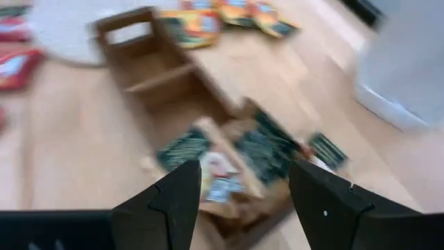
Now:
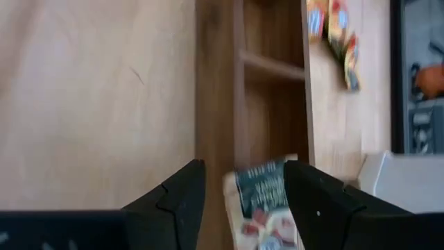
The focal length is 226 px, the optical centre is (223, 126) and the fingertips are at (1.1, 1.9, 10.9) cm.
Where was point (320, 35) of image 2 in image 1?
[220, 28]
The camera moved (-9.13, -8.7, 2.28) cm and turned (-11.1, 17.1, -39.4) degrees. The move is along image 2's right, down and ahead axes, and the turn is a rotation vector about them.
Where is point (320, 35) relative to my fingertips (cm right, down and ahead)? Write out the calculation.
Match in image 1: (220, 28)
Lens distortion: small
Without the rotation = (220, 28) rotated by (11.1, -17.1, 39.4) degrees = (239, -27)
Disparity in x = 239 - 320 = -81 px
Pixels from centre = 239 - 223 = 16 px
Depth = (focal length * move right - pixels from centre * move ahead) / disparity = (226 * (-9.13) - 16 * 2.28) / (-81) = (-2063.38 - 36.48) / (-81) = -2099.86 / (-81) = 25.9 cm
Right of the camera = (x - centre x) * depth / focal length = (320 - 223) * 25.9 / 226 = 11.1 cm
Down from the camera = (y - centre y) * depth / focal length = (35 - 126) * 25.9 / 226 = -10.4 cm
From the fingertips = (right, down, depth) - fingertips = (11.1, -10.4, 25.9) - (1.1, 1.9, 10.9) = (10.0, -12.3, 15.0) cm
Would closing now pinch that exact spot? no
